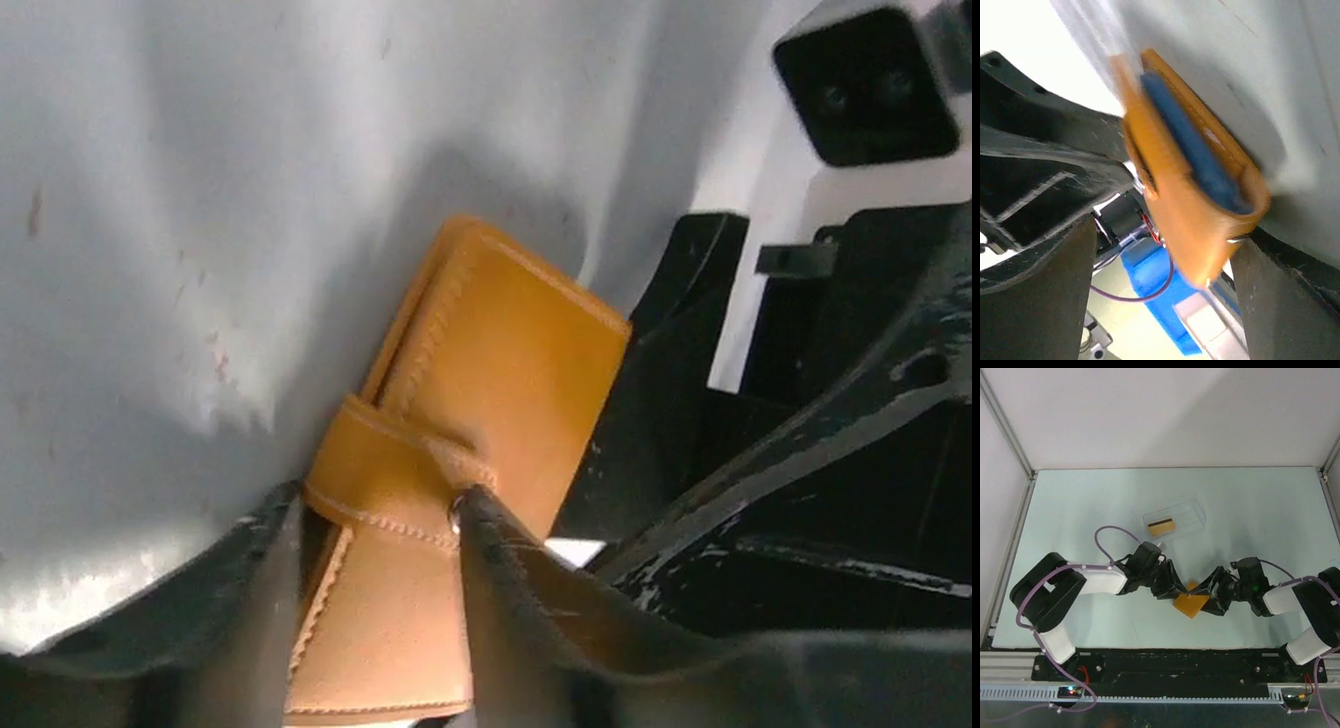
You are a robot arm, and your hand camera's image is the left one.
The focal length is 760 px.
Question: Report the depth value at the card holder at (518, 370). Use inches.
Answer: 6.4

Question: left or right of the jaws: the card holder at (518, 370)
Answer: right

